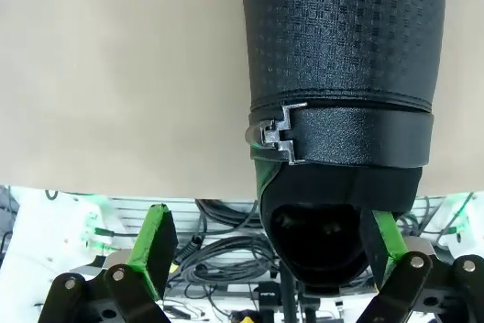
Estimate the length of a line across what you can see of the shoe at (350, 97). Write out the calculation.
Actual span ~ 7.6 cm
Opposite edges: (251, 97), (433, 97)
Apparent span = 433 - 251 = 182 px
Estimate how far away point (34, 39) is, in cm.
17.2
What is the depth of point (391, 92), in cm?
11.1
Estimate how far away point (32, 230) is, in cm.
43.0
